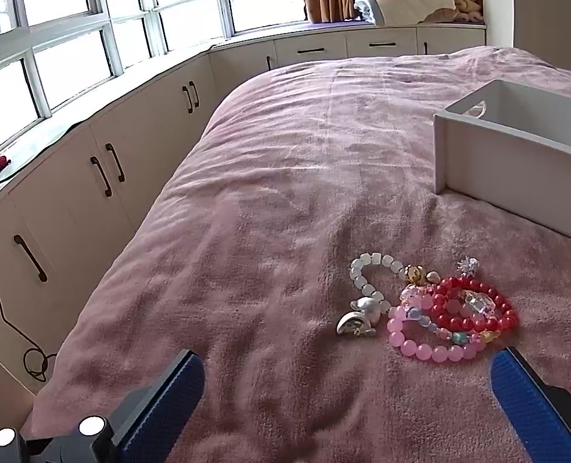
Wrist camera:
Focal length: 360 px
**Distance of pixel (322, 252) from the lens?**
Somewhere near 327 mm.

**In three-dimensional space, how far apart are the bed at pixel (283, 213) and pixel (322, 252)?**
Straight line: 80 mm.

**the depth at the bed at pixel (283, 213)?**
I'd say 387 mm.

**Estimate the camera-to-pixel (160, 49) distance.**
Estimated at 2248 mm.

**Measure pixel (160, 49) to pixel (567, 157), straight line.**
Looks like 2653 mm.

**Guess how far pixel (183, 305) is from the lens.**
About 304 mm.

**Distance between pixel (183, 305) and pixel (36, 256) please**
Close to 610 mm.

